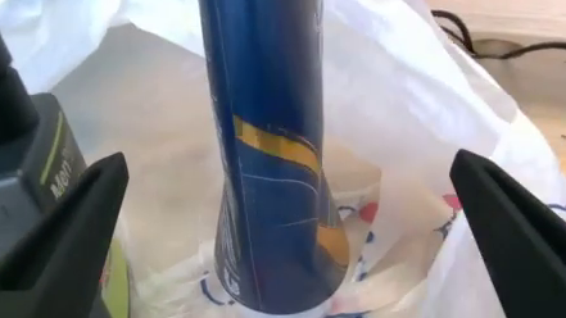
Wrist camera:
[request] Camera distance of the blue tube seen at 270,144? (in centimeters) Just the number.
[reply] 10.3
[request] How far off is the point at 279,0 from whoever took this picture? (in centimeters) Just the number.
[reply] 9.2
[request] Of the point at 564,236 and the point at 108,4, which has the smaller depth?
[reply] point at 564,236
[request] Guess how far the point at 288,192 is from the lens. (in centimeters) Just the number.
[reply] 11.1
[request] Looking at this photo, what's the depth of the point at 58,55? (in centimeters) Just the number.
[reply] 17.8
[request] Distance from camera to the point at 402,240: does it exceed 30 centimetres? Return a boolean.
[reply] false
